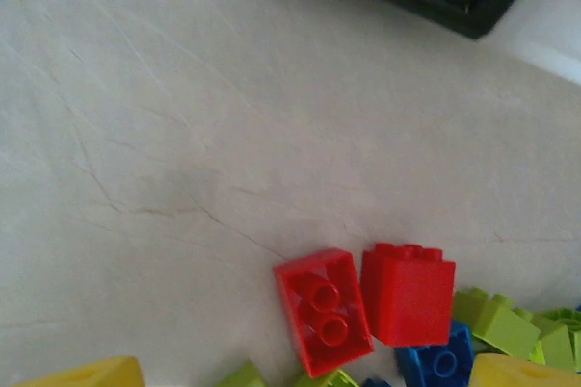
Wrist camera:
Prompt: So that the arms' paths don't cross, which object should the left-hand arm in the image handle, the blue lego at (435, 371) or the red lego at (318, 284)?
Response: the red lego

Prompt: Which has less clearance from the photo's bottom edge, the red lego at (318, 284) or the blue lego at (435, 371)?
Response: the blue lego

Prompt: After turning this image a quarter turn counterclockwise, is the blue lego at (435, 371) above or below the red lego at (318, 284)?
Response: above

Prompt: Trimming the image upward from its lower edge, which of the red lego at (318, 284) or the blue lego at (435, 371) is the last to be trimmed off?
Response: the red lego

